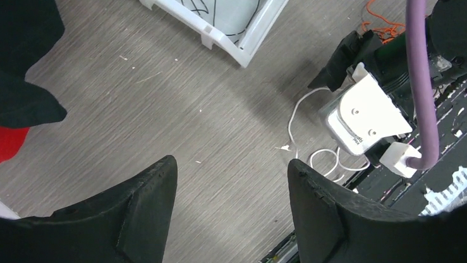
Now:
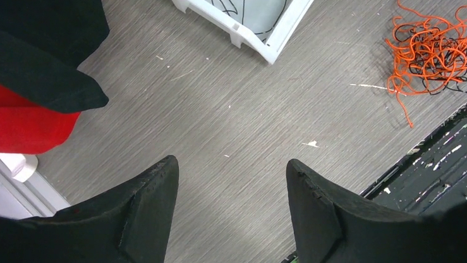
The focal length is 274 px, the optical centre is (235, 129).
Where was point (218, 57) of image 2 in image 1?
[188, 58]
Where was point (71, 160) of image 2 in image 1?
[22, 171]
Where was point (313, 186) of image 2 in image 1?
on the gripper
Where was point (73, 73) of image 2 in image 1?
[21, 85]
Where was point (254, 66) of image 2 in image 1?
[226, 68]
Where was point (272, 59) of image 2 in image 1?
[244, 63]
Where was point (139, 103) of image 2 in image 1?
[101, 107]
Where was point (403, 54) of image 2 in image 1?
hidden
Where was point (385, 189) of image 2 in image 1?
[354, 190]
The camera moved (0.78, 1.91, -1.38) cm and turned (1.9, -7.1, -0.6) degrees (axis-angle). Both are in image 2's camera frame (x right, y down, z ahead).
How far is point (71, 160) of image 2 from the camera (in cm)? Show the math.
Match in image 1: (22, 171)
Lens distortion: small
Without the rotation = (22, 171) rotated by (-1.9, 7.1, 0.6) degrees = (71, 175)
Disparity in y = 175 - 160 = 15 px
Pixels from centre = 175 - 129 = 46 px
Depth = (focal length * move down - pixels from centre * move ahead) / disparity = (274 * 1.91 - 46 * (-1.38)) / 15 = (523.34 - (-63.48)) / 15 = 586.82 / 15 = 39.1 cm
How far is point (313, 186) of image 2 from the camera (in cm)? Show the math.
Match in image 1: it moves with the camera, so can't triangulate
Depth by eye: about 9.9 cm
